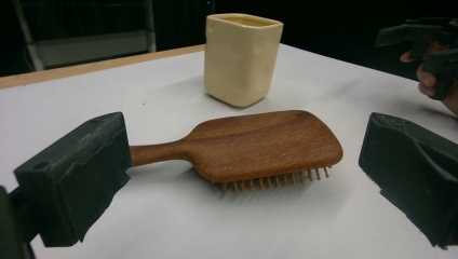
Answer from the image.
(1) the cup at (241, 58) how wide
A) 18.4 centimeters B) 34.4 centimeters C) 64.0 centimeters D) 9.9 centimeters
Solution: D
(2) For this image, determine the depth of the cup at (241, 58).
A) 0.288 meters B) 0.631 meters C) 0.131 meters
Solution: A
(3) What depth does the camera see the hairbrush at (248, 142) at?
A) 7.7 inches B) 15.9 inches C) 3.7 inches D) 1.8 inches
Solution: A
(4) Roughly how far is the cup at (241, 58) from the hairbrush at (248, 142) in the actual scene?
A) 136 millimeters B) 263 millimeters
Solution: A
